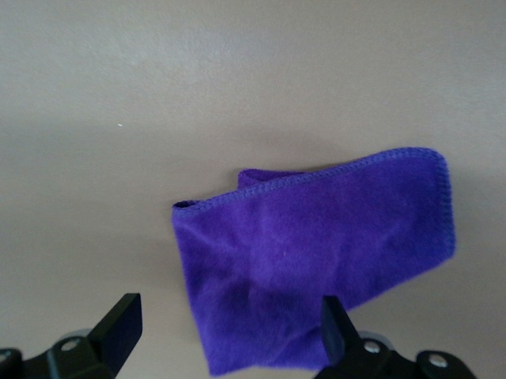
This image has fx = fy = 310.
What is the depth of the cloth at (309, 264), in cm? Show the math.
Actual size ≈ 17.1 cm
Endpoints: (185, 282), (455, 245)
Size in the image = √((455 − 185)² + (282 − 245)²) = 273 px
Depth = focal length × actual size ÷ size in the image = 310 × 17.1 ÷ 273 = 19.4 cm
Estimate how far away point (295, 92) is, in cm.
18.4
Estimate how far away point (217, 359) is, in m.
0.19
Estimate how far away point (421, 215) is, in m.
0.18
